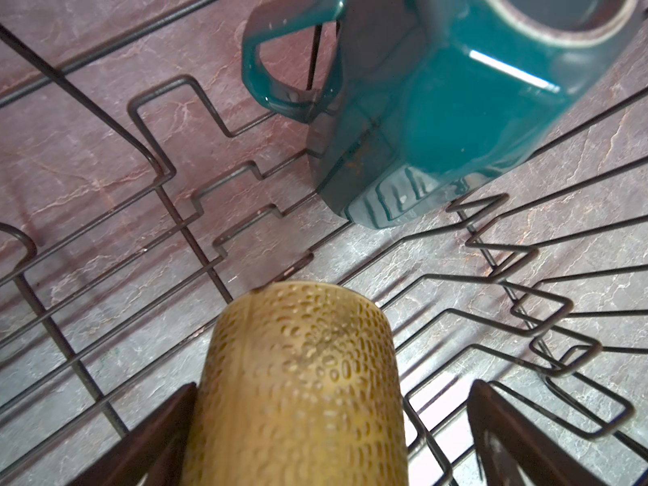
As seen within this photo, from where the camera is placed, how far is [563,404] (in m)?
0.204

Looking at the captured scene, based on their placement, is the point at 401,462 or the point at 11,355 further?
the point at 11,355

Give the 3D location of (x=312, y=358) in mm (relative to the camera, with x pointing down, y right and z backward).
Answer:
(28, -3, -71)

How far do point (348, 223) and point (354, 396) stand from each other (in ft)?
0.423

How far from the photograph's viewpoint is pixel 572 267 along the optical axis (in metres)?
0.211

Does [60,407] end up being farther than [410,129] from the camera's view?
Yes

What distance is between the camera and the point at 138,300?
0.172 metres

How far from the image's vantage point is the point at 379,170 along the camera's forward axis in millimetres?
98

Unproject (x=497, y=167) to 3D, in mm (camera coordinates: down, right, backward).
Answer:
(-21, 52, -80)

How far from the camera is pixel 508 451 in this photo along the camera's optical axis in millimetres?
73

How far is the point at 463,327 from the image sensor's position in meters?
0.197

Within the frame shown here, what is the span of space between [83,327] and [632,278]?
40.3cm

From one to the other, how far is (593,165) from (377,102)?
0.251m

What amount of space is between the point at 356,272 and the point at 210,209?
0.103 m

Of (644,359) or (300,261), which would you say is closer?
(300,261)

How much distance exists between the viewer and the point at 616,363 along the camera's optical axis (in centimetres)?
21.2

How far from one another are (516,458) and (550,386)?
0.182m

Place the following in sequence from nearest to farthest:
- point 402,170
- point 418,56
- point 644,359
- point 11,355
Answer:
point 418,56, point 402,170, point 11,355, point 644,359

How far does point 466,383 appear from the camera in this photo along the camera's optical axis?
7.68 inches

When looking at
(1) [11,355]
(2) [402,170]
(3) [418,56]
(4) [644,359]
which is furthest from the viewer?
(4) [644,359]

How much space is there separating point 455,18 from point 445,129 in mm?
22

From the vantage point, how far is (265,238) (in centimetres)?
18.3

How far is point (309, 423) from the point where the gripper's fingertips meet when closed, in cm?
3.4

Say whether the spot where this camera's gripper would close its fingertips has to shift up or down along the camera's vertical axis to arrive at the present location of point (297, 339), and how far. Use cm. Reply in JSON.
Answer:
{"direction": "up", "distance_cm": 2.6}

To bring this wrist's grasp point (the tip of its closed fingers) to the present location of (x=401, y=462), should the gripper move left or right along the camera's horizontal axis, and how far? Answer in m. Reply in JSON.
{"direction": "right", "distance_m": 0.017}

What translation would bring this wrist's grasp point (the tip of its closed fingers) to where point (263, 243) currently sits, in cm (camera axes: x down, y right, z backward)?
(-5.0, -4.2, -8.8)

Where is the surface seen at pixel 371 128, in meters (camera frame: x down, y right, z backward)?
(-0.034, 0.015, -0.087)
